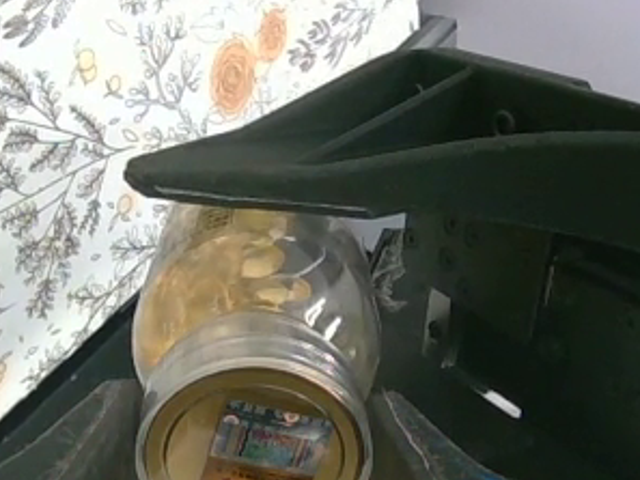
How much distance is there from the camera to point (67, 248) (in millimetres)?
354

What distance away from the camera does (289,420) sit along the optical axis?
0.135 m

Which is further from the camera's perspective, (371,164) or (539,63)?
(539,63)

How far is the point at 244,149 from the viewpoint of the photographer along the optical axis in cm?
18.2

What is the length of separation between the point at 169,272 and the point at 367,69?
0.072 meters

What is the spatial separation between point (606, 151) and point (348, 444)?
0.222ft

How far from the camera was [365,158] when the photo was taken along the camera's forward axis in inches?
6.64

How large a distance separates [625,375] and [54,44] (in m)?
0.244

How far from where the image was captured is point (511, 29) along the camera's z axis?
650 mm

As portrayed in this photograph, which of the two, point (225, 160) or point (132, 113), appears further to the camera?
point (132, 113)

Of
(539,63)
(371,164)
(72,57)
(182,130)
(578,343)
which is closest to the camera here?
(371,164)

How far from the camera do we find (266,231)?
0.577ft

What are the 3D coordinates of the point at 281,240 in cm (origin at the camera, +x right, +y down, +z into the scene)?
(-0.8, 0.0, 17.5)

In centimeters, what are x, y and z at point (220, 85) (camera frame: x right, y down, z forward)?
(-5.0, -7.7, 42.8)

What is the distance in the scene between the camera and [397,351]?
22.4 cm

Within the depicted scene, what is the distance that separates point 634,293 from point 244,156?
85mm

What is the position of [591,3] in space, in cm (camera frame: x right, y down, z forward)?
(18.7, -16.3, 61.1)

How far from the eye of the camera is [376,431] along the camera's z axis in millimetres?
140

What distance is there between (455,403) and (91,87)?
0.216 meters

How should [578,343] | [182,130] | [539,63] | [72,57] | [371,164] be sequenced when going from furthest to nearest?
[539,63] > [182,130] > [72,57] > [578,343] > [371,164]

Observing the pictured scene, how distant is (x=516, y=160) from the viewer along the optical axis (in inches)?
6.24

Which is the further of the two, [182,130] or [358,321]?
[182,130]

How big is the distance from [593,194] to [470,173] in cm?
2.2
